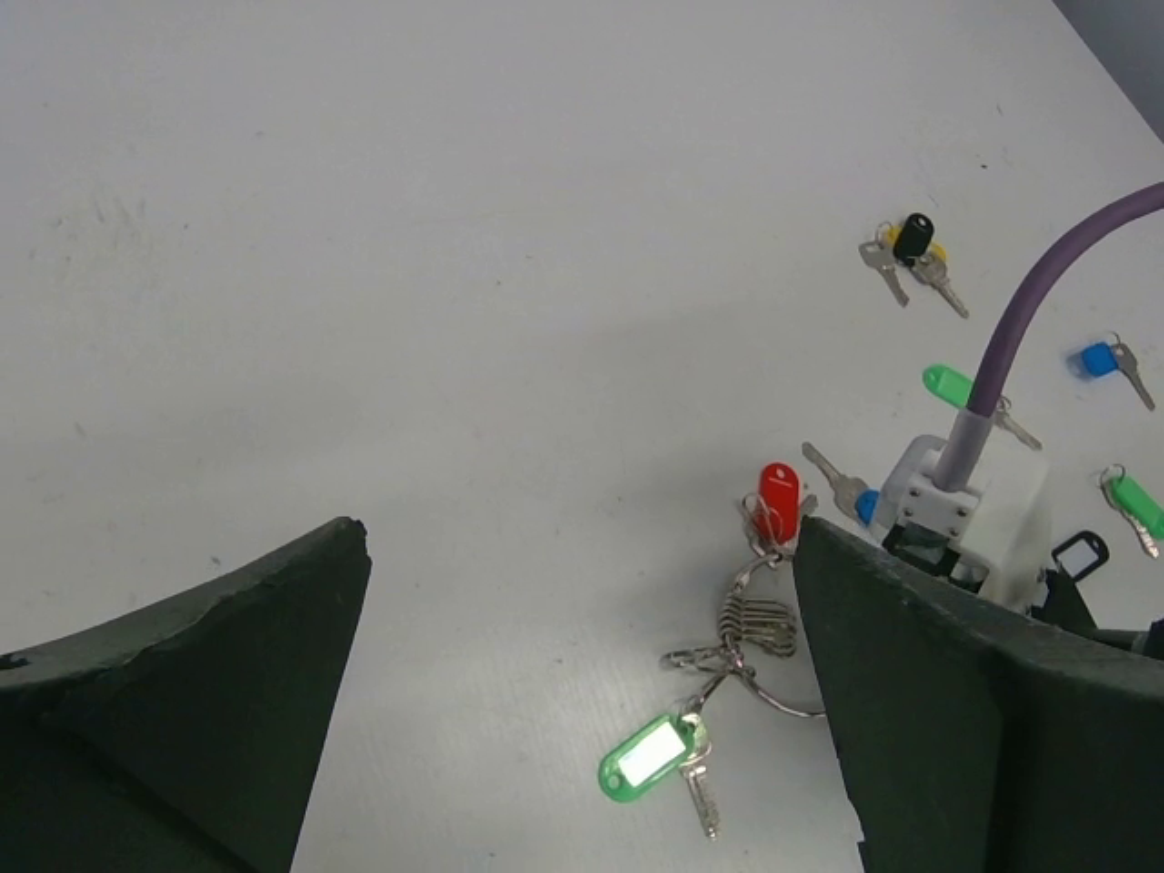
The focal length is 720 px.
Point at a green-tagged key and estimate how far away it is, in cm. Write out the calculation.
Position in the image: (661, 744)
Endpoints: (605, 790), (689, 724)
Size in pixels = √((689 − 605)² + (790 − 724)²) = 107 px
Real size ≈ 4.9 cm
Distance from the camera = focal length × real size / size in pixels = 720 × 4.9 / 107 = 33.0 cm
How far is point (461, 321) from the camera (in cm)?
39.6
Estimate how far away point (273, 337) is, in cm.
36.7
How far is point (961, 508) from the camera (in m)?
0.221
